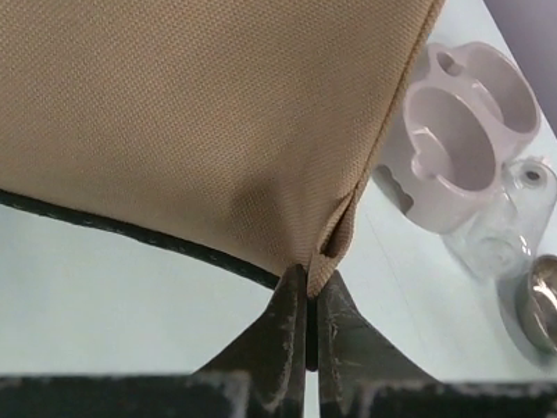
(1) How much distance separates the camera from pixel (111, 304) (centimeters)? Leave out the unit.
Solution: 34.8
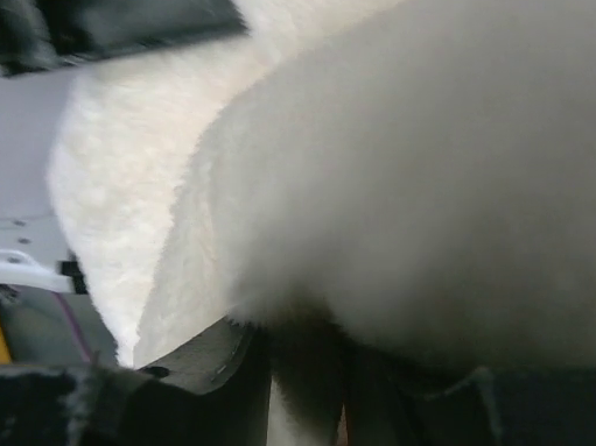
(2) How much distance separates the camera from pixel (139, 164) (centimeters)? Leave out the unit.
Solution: 18.9
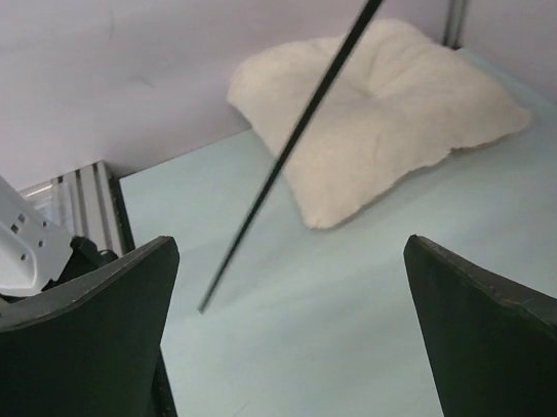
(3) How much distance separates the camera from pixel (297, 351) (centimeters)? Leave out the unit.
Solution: 44.9
